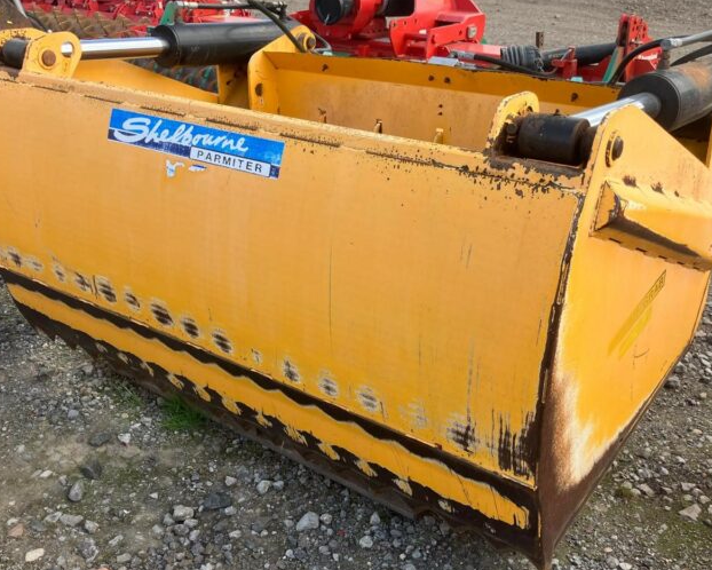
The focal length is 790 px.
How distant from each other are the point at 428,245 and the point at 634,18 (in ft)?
10.2

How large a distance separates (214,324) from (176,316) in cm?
17

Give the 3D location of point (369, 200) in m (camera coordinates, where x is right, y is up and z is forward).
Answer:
(0.03, 0.20, 1.91)

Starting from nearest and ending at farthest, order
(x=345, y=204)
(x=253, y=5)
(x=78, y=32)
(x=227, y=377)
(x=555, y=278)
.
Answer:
(x=555, y=278)
(x=345, y=204)
(x=227, y=377)
(x=253, y=5)
(x=78, y=32)

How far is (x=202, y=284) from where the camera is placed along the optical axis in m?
2.33

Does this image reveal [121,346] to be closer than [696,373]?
Yes

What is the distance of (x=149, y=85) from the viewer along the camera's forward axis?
3.22 meters

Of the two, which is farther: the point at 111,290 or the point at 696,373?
the point at 696,373

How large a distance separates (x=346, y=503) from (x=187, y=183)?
113 cm

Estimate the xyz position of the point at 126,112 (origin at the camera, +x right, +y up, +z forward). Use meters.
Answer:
(-0.69, 0.52, 2.39)

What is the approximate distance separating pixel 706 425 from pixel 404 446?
1.49 metres

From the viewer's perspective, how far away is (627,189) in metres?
1.70

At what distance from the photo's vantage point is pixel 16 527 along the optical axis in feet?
8.19

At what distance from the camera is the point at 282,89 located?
3.21 metres

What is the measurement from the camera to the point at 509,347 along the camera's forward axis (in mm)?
1750

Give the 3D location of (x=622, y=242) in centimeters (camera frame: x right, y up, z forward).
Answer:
(59, 10, 176)

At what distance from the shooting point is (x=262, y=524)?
8.22 ft

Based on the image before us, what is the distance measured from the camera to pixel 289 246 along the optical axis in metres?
2.08

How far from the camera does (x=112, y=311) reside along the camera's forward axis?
269cm

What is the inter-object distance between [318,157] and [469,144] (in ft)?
3.12

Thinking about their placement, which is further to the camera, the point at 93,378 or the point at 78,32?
the point at 78,32

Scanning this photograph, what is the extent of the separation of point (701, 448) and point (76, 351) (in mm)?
2510

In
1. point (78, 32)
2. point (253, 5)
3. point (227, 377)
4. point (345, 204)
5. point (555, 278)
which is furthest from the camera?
point (78, 32)
